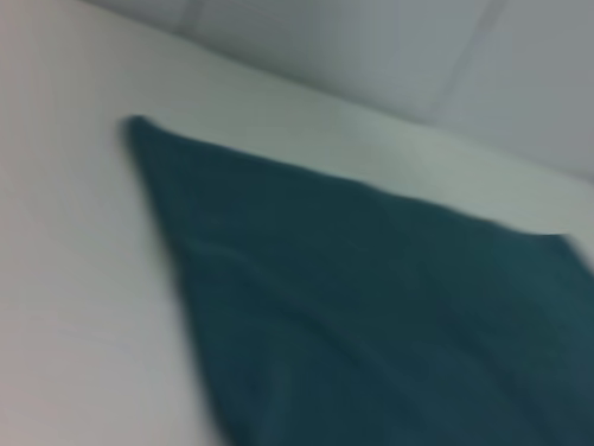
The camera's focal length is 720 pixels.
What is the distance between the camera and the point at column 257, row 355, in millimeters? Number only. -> 398
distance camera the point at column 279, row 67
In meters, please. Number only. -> 0.973
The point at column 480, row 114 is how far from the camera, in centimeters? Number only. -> 111.1
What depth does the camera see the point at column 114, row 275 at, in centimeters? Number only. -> 41.1
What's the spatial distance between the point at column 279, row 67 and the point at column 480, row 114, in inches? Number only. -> 13.2
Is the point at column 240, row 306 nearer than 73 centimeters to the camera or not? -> Yes
